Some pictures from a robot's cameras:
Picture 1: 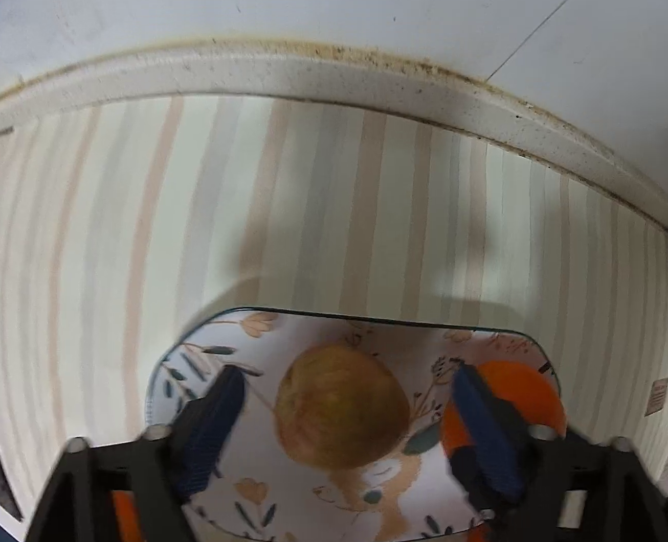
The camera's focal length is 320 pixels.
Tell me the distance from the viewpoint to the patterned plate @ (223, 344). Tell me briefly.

Approximately 0.165 m.

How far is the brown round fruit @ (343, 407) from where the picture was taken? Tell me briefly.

Looks like 0.119 m.

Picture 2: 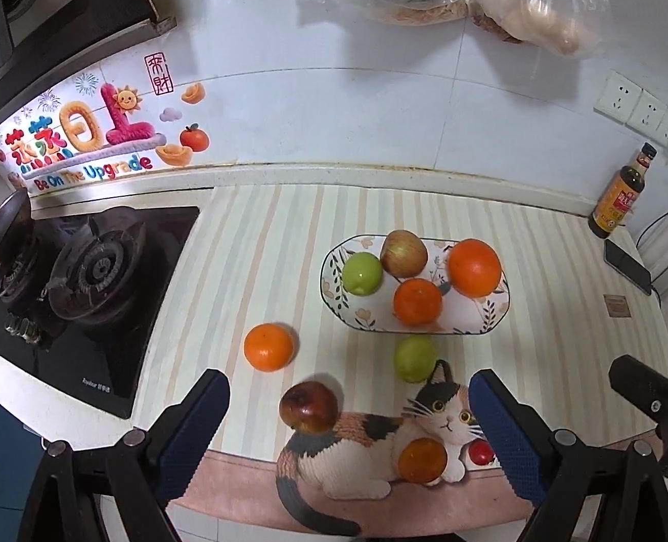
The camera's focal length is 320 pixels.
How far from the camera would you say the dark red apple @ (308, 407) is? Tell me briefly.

Roughly 0.309 m from the viewpoint.

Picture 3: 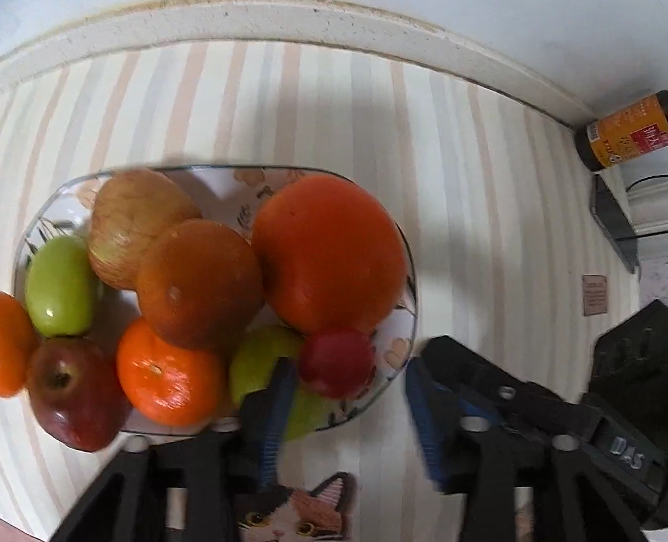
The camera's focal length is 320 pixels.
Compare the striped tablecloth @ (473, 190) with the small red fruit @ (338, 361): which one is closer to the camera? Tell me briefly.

Going with the small red fruit.

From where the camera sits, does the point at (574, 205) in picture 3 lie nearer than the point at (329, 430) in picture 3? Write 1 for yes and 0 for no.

0

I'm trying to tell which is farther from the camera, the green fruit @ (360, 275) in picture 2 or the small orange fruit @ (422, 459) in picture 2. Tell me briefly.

Farther: the green fruit

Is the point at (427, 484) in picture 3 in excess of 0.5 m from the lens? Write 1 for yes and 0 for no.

0

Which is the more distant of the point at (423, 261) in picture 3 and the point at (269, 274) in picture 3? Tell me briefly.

Probably the point at (423, 261) in picture 3.

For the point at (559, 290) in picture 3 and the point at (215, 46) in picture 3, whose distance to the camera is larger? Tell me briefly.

The point at (559, 290) in picture 3 is more distant.

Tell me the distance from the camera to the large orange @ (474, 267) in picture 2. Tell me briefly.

Around 0.389 m.

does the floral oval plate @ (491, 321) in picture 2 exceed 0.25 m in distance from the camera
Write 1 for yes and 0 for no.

1

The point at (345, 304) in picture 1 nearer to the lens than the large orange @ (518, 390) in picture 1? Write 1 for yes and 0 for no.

0

